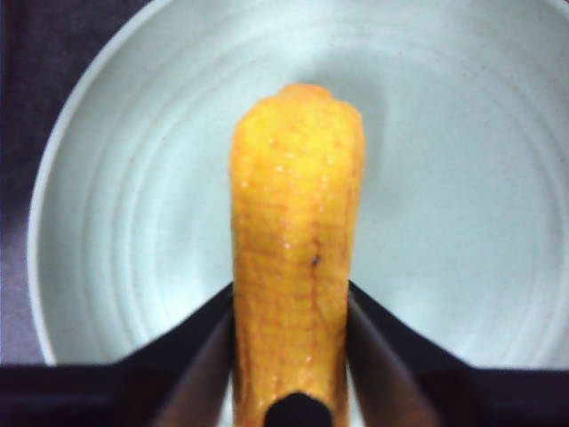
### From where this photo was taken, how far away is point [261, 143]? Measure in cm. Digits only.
10.7

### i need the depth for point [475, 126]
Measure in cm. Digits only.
14.2

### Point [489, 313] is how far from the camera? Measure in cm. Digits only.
15.0

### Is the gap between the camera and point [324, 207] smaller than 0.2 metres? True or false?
true

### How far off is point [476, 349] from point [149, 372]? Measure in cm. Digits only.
12.9

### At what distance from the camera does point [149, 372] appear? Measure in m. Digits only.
0.065

